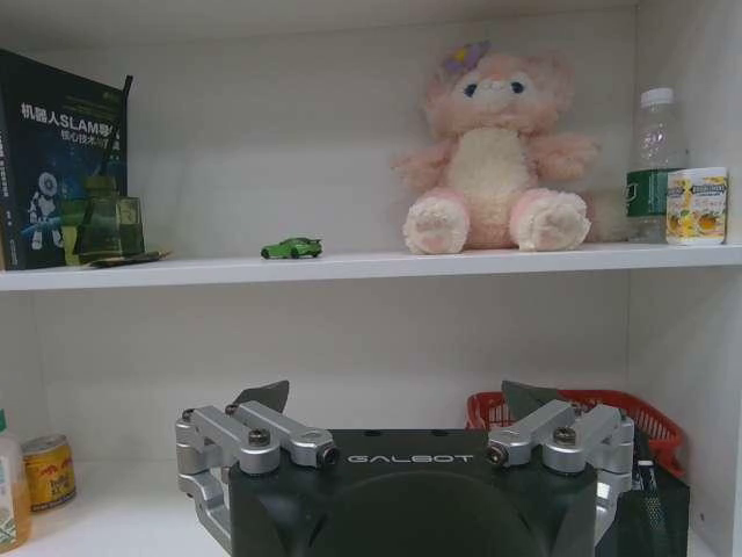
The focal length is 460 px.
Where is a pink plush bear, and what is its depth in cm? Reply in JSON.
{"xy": [495, 107], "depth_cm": 55.0}
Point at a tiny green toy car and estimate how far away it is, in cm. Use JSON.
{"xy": [295, 248], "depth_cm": 52.8}
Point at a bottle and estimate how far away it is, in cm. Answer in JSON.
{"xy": [661, 153], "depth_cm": 52.4}
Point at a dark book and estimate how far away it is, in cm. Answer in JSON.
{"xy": [58, 115], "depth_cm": 59.1}
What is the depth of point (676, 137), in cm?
52.7
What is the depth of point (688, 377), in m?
0.545
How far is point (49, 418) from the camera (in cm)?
77.4
